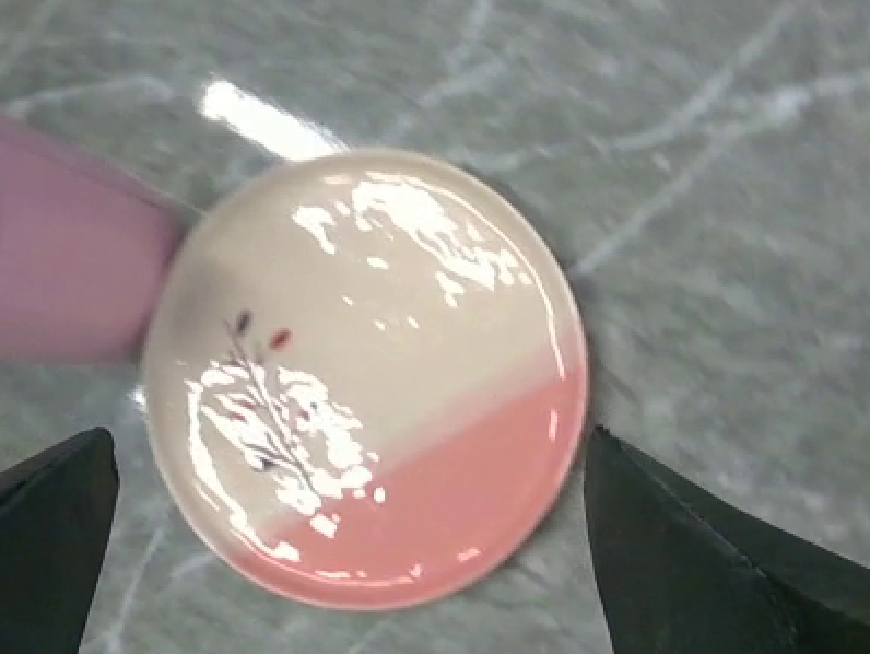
Question: Give me the width of the pink shallow dish at (x=366, y=348), please. (in centimeters)
Answer: 20.8cm.

Question: How far away from the viewer does the pink shallow dish at (x=366, y=348) sit, in centimeters?
Answer: 39.7cm.

